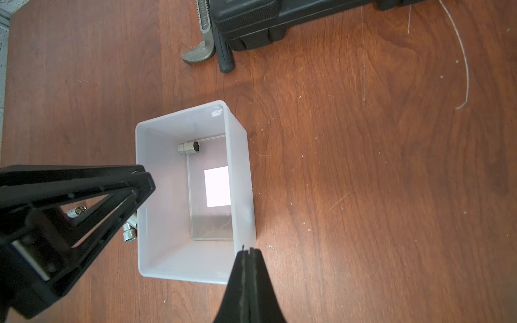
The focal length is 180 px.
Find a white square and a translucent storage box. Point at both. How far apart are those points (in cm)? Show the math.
White square: pixel (216, 175), depth ≈ 23.6 cm
Translucent storage box: pixel (196, 217), depth ≈ 24.1 cm
Gap in the image plane ≈ 5.8 cm
Depth gap = 24.1 - 23.6 = 0.5 cm
Total distance = sqrt(gap in the image plane^2 + depth gap^2) = sqrt(5.8^2 + 0.5^2) = 5.8 cm
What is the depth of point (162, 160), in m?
0.218
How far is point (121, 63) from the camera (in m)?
0.324
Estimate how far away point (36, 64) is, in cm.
44.7
